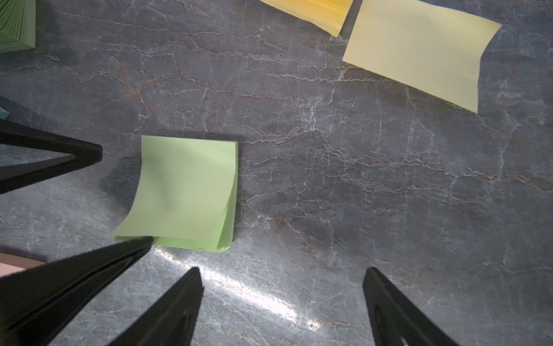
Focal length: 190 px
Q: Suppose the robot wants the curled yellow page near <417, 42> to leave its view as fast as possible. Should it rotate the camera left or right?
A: left
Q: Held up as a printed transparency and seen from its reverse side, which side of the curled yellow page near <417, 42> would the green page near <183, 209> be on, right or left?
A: right
